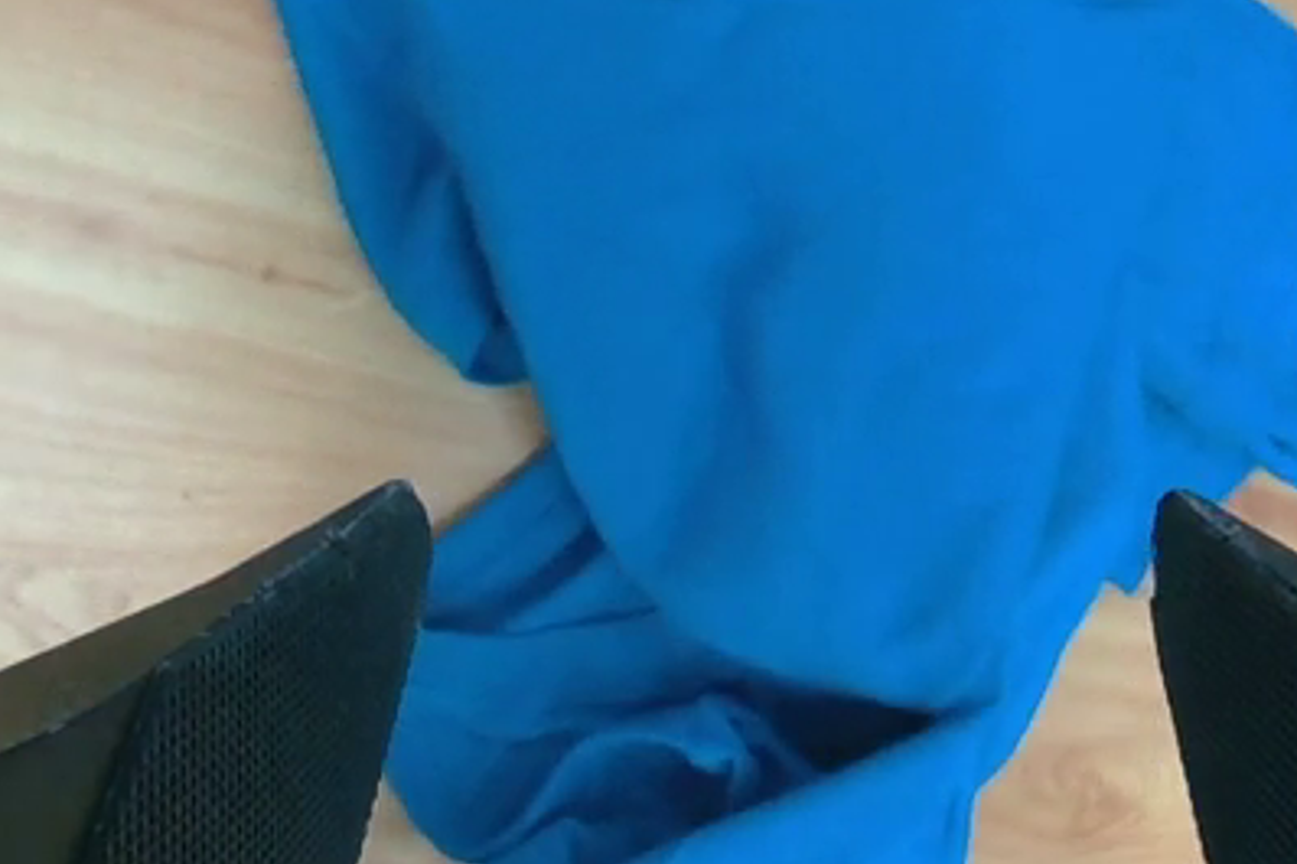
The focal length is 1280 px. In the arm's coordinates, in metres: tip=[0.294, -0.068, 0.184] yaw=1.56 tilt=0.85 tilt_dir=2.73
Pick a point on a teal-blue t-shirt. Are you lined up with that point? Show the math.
Teal-blue t-shirt: pixel (783, 99)
Where the gripper would land if lowered vertically: (518, 379)
Error right in the image: about 0.059 m
Error up in the image: about 0.065 m
Image right, in the arm's axes = (cos(yaw), sin(yaw)) = (cos(1.56), sin(1.56)) = (0.011, 1.000)
Image up, in the arm's axes = (-sin(yaw), cos(yaw)) = (-1.000, 0.011)
Move = error right * image right + error up * image up = 0.059 * (0.011, 1.000) + 0.065 * (-1.000, 0.011) = (-0.064, 0.060) m
Goal = tip + move = (0.294, -0.068) + (-0.064, 0.060) = (0.230, -0.008) m
Length of the move = sqrt((-0.064)^2 + 0.060^2) = 0.088 m
Lined up (within 0.02 m)? 0.088 >= 0.02, so no
